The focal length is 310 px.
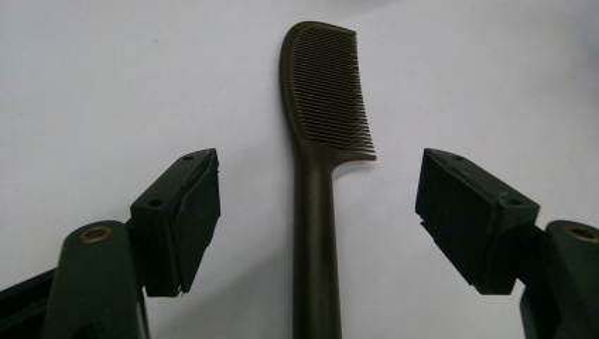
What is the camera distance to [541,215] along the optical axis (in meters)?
0.180

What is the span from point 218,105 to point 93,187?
0.071 meters

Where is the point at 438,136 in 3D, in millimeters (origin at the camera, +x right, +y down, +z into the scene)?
(86, -21, 190)

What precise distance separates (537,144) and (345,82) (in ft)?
0.452

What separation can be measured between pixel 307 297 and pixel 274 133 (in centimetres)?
8.5

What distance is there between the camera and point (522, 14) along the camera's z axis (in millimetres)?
272

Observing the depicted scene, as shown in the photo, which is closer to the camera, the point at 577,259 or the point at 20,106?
the point at 577,259

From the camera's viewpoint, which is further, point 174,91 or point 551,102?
point 551,102

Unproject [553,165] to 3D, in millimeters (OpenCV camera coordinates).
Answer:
(166, -2, 199)

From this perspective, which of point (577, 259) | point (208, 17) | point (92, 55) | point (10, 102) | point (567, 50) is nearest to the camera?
point (577, 259)

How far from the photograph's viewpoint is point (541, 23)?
0.273 meters

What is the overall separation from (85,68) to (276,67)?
10.3 cm

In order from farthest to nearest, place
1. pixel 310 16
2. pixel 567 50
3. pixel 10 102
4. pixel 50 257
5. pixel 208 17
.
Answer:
pixel 567 50
pixel 310 16
pixel 208 17
pixel 10 102
pixel 50 257

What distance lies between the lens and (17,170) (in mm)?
132

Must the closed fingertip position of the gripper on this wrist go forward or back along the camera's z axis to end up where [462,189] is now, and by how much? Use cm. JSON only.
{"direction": "back", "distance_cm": 2.9}

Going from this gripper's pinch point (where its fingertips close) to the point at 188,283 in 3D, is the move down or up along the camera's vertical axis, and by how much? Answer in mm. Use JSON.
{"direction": "down", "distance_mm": 27}

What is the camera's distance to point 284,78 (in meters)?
0.178

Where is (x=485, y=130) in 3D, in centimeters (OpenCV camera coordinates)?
(12.2, -2.6, 20.0)

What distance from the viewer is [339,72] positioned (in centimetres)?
19.4

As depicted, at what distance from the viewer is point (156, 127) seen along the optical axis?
0.154 meters

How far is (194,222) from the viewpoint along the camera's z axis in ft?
0.267

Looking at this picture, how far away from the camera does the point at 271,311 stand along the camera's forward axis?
129 millimetres

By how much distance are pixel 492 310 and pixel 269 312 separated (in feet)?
0.359

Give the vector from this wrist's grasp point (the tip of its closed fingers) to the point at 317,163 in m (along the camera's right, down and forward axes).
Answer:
(-0.001, -0.005, 0.039)

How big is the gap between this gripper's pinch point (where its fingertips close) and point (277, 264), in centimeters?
5.2

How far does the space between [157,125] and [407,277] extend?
145 millimetres

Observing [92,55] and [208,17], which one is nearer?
[92,55]
